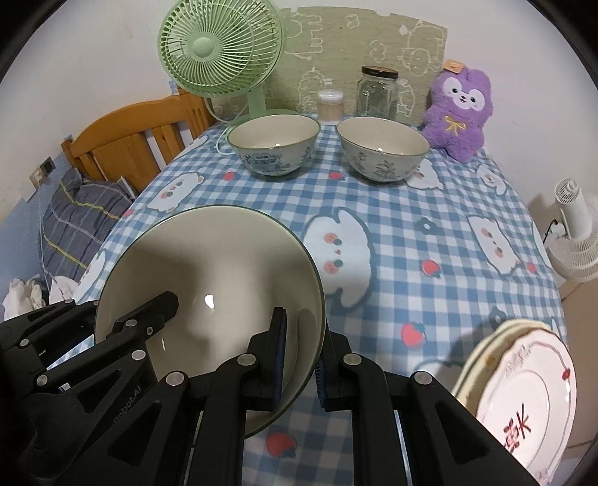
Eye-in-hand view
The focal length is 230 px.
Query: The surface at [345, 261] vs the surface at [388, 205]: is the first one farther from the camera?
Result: no
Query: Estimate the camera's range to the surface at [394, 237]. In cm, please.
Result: ~24 centimetres
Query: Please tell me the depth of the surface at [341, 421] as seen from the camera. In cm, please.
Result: ~14 centimetres
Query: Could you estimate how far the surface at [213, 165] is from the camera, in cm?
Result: ~35 centimetres
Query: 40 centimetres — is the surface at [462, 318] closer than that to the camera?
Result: yes
